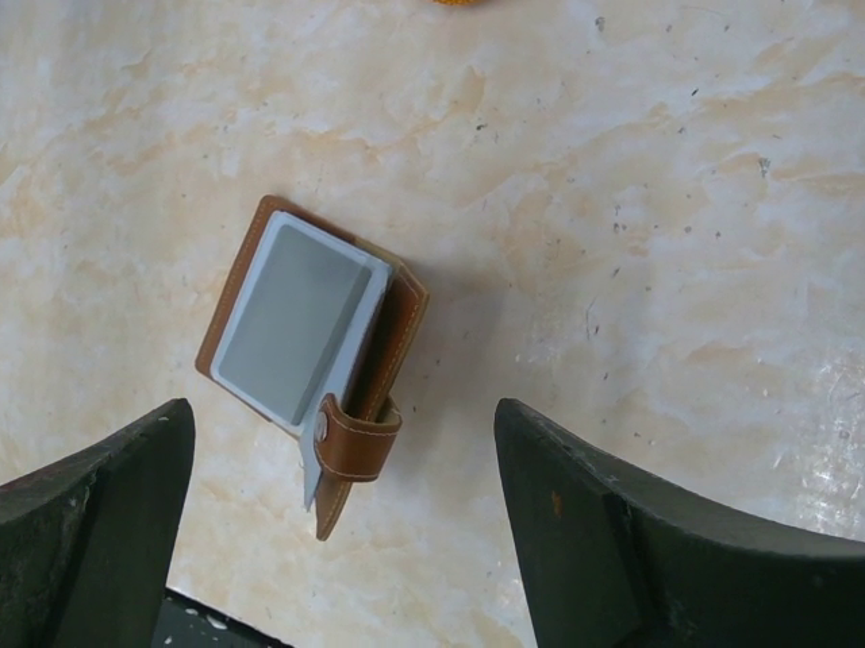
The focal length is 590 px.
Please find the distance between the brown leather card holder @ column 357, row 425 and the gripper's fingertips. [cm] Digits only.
4.3

